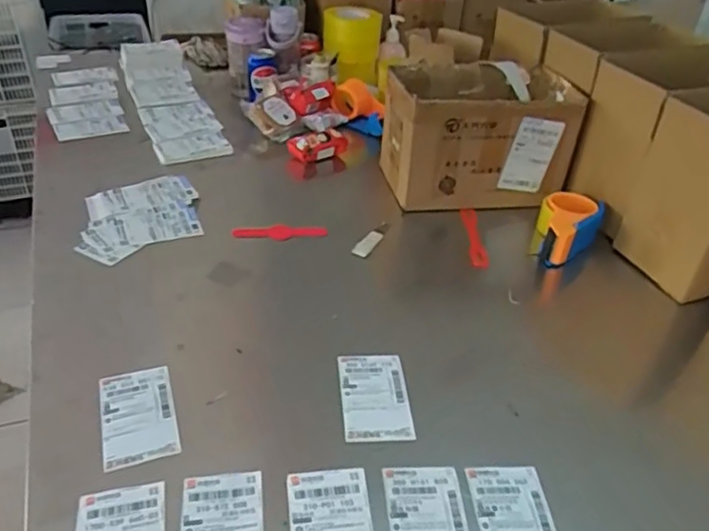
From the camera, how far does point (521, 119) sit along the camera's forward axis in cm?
94.5

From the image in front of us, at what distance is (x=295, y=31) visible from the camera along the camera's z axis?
1257 millimetres

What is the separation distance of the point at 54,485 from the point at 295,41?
37.96 inches

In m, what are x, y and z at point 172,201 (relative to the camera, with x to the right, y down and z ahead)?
(-0.293, -0.103, 0.997)

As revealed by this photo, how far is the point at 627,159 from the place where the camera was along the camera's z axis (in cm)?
91.4

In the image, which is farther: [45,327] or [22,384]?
[22,384]

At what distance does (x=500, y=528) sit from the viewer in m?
0.59

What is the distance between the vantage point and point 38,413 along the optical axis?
0.65 metres

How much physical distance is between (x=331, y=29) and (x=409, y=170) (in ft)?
1.54

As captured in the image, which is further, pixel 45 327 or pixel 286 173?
pixel 286 173

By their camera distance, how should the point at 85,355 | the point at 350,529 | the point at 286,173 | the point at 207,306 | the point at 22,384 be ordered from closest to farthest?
the point at 350,529
the point at 85,355
the point at 207,306
the point at 286,173
the point at 22,384

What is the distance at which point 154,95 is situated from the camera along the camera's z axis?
50.78 inches

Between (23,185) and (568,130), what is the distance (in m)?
1.74

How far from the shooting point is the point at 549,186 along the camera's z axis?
3.360 feet

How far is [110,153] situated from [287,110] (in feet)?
1.15

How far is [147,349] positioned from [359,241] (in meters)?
0.35

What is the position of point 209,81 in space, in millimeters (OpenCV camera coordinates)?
(-329, -420, 1412)

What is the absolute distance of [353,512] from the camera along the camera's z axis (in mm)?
586

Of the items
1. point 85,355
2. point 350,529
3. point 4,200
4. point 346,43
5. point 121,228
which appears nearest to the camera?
point 350,529

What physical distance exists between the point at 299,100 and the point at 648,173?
2.132 feet

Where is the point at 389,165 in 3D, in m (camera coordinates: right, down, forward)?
(0.059, -0.170, 1.056)

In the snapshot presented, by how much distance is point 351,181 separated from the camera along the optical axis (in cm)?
115.9

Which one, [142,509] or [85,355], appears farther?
[85,355]
